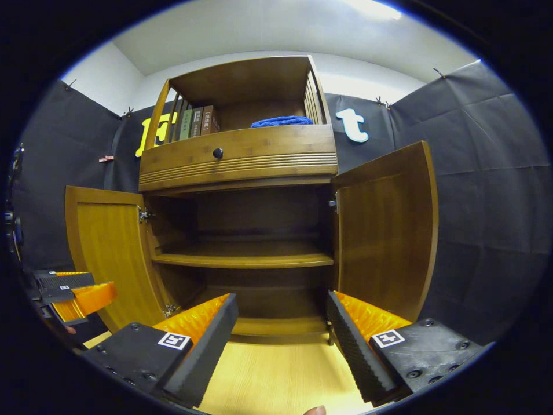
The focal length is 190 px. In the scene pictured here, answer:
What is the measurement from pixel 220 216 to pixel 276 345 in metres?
0.644

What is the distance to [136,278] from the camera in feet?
1.184

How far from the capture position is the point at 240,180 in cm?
43.6

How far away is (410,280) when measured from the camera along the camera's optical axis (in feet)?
0.533

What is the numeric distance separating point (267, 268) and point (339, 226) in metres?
0.214

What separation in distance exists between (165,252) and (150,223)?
131 mm

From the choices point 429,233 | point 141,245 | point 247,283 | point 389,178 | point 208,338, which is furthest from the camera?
point 247,283

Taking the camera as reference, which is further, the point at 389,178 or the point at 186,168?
the point at 186,168

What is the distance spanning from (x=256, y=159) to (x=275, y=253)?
318 mm

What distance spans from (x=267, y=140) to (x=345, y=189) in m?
0.227

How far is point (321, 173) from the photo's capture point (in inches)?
16.59

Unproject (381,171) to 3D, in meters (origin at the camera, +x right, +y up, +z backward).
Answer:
(0.148, 0.059, -0.229)

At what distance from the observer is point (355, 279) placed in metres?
0.326

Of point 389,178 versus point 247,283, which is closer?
point 389,178

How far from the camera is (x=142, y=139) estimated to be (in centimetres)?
83.7

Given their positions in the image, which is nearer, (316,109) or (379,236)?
(379,236)

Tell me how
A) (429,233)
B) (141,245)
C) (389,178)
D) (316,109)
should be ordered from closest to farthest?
(429,233) → (389,178) → (141,245) → (316,109)

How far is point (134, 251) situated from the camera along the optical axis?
37.7cm

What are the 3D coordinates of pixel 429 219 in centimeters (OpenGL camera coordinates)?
(15.5, -1.3, -14.1)

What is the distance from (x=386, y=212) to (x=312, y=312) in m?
0.547

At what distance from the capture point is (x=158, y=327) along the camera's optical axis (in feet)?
0.243

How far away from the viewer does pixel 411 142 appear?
910mm

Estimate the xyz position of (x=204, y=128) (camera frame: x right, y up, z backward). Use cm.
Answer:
(-30.0, 36.9, -66.6)
